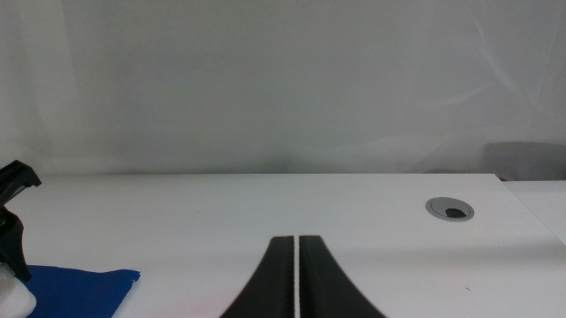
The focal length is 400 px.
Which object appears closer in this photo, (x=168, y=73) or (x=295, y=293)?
(x=295, y=293)

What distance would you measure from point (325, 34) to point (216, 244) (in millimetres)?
304

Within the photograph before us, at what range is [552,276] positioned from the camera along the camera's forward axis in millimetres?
395

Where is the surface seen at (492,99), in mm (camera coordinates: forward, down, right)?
(599, -88, 311)

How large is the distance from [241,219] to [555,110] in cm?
51.0

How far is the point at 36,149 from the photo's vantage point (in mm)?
579

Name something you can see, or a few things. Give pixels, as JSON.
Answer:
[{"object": "round cable grommet", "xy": [450, 209]}]

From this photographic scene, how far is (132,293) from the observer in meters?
0.369

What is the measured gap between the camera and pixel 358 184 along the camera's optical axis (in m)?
0.564

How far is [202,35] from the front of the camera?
522mm

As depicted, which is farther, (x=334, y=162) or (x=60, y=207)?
(x=334, y=162)

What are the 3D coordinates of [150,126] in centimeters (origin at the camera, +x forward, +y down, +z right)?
(57.1, -4.5, -18.9)

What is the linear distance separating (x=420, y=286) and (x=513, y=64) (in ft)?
1.259

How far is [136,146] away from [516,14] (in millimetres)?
564

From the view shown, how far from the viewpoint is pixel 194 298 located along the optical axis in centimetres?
36.7

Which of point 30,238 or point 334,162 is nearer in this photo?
point 30,238

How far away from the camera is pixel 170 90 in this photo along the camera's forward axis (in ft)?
1.806

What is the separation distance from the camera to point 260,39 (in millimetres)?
528
